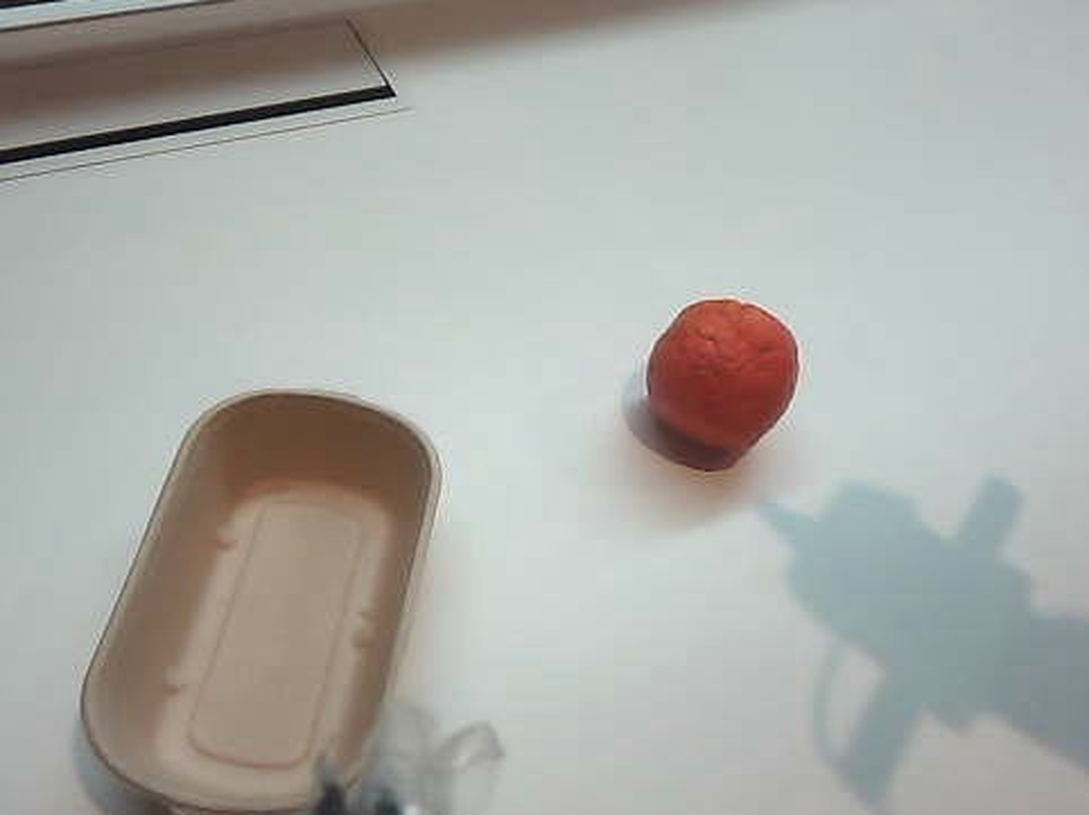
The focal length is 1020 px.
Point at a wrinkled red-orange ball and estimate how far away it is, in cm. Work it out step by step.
Location: (721, 373)
Edge pixels: (681, 434), (764, 310)
Size in pixels = sqrt((764 - 681)^2 + (434 - 310)^2) = 149 px
Real size ≈ 7.2 cm
Depth = focal length * real size / size in pixels = 1020 * 7.2 / 149 = 49.3 cm
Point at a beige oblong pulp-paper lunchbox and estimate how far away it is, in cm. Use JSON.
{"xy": [249, 644], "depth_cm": 44.5}
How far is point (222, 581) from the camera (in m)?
0.462
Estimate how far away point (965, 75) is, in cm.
79.1
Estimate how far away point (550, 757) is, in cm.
42.8
